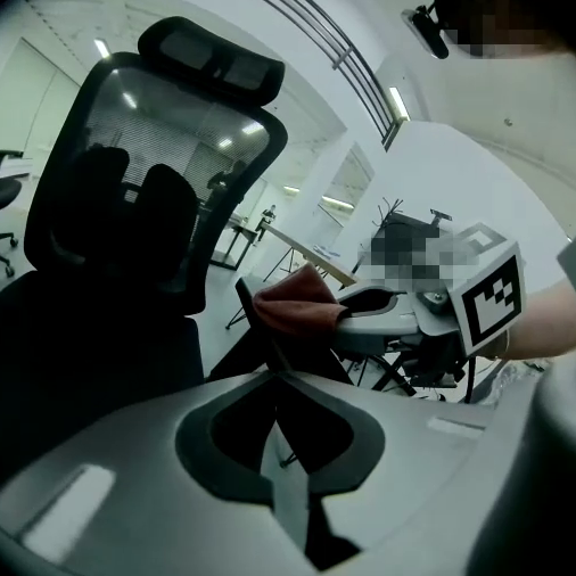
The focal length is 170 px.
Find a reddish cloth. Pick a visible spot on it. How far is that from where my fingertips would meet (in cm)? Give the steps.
Where the fingertips would meet: at (286, 367), depth ≈ 11.0 cm
Reddish cloth: at (299, 306), depth ≈ 14.9 cm
Ahead = object depth - fingertip depth = 14.9 - 11.0 = 3.9 cm
Right of the fingertips ≈ 1.4 cm
Down from the fingertips ≈ -3.8 cm
Total distance = √(ahead² + right² + down²) = √(3.9² + 1.4² + (-3.8)²) = 5.6 cm
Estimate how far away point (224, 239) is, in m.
2.678
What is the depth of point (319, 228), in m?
3.071
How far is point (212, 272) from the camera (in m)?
1.768
